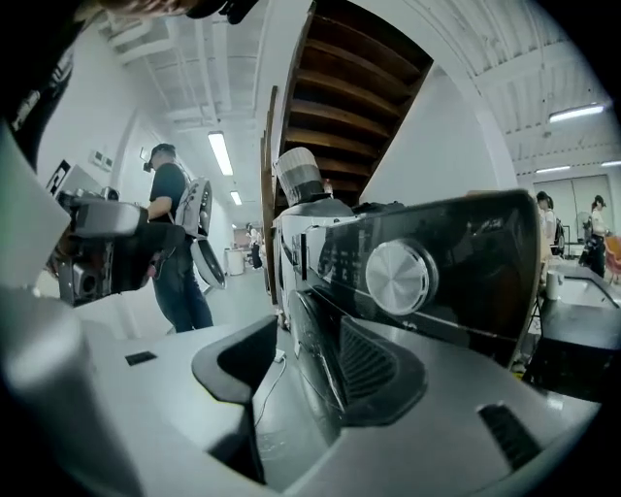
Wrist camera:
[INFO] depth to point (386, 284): 5.3 inches
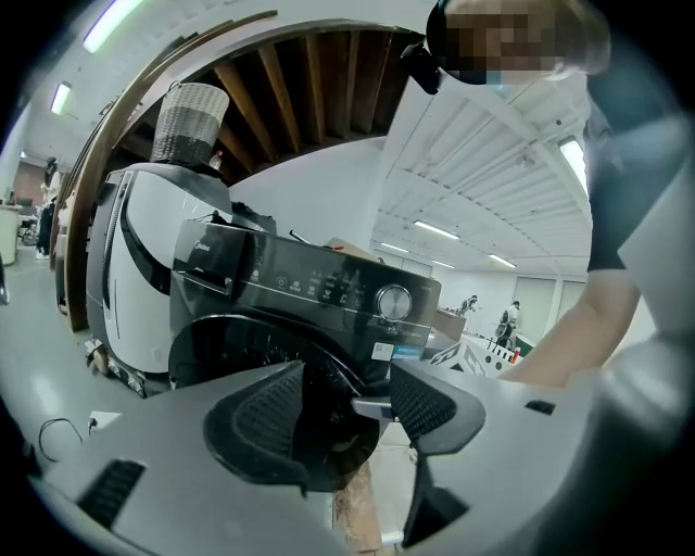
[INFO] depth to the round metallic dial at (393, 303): 10.8 inches
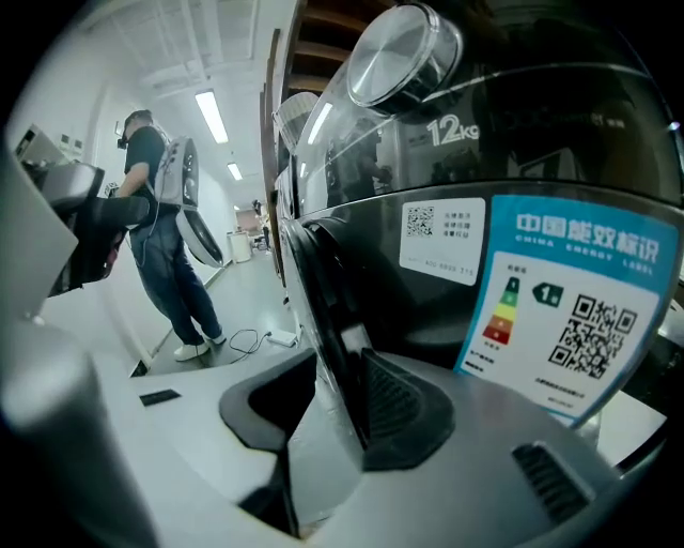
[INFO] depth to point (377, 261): 4.4 inches
